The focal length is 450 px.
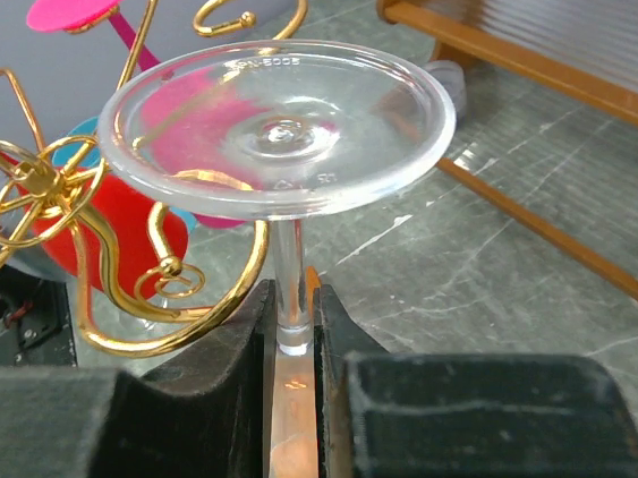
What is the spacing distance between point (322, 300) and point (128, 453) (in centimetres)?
8.8

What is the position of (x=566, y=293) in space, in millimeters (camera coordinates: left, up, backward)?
(-224, -50, -403)

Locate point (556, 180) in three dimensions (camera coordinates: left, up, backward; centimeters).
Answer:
(-24.8, 6.1, -46.1)

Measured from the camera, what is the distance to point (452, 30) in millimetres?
393

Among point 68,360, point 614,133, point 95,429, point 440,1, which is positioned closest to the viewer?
point 95,429

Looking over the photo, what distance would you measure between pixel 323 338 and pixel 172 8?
0.78 metres

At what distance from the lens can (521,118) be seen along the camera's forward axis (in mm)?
513

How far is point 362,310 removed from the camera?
457 millimetres

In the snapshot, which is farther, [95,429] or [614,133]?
[614,133]

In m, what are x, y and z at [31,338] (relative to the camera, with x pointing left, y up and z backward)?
(0.371, -0.128, -0.568)

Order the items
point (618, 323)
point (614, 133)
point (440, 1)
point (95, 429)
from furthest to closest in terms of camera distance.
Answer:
point (614, 133) → point (440, 1) → point (618, 323) → point (95, 429)

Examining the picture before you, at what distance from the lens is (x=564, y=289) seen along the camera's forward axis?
405mm

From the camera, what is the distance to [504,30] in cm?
38.6

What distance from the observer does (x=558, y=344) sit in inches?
15.12

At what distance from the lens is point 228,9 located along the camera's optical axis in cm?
76.3

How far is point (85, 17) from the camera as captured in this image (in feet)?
0.66

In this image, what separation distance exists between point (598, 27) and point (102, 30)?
682 mm

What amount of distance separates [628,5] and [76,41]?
2.380 feet

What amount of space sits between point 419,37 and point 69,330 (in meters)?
0.62

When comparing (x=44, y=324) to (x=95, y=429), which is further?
(x=44, y=324)

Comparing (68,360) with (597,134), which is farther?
(68,360)

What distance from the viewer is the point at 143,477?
0.04 m

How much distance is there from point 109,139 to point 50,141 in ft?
2.64
